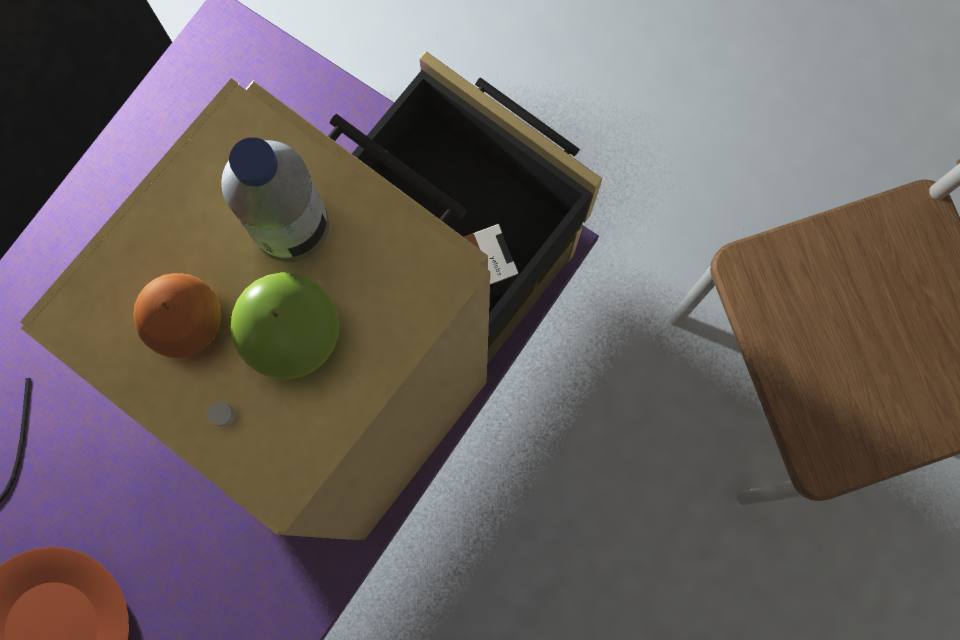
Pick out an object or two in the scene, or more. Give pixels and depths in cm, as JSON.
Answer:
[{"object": "bottle", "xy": [275, 199], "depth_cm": 77.6}]

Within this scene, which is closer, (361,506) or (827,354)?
(361,506)

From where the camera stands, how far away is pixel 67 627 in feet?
4.678

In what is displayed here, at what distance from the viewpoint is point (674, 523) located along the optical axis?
2.225 metres

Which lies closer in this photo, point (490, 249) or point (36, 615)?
point (490, 249)

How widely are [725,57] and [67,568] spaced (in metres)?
1.680

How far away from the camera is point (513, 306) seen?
1313 mm

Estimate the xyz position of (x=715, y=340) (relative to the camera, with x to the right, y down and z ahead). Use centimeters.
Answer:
(47.7, 4.1, 229.7)

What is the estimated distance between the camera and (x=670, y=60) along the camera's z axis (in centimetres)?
241.6

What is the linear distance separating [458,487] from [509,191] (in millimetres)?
994

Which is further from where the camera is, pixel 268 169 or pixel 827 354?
pixel 827 354

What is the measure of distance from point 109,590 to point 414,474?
0.407 metres

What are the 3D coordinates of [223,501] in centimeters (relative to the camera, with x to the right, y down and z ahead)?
(-33.0, 23.4, 146.1)

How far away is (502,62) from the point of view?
2416 mm

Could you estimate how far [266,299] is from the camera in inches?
32.14

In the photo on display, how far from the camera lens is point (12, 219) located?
199.8 cm

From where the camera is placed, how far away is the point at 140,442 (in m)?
1.476

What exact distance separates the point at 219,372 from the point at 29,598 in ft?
2.409
